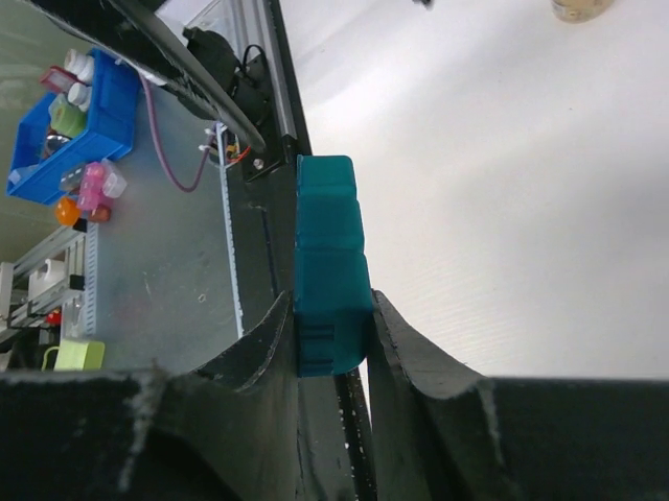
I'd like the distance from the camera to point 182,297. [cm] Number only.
58.8

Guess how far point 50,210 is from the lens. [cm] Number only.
102.9

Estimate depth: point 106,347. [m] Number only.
0.670

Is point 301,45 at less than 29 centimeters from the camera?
no

